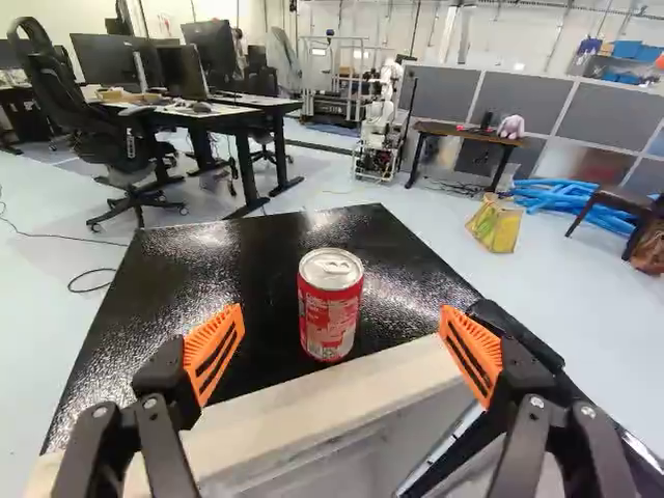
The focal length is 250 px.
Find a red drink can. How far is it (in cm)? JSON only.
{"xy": [331, 307], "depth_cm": 19.7}
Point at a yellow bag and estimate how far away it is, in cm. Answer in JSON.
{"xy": [496, 222], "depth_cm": 187.8}
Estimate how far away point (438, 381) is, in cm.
24.4
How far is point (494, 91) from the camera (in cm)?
262.9
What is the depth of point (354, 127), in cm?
537.6
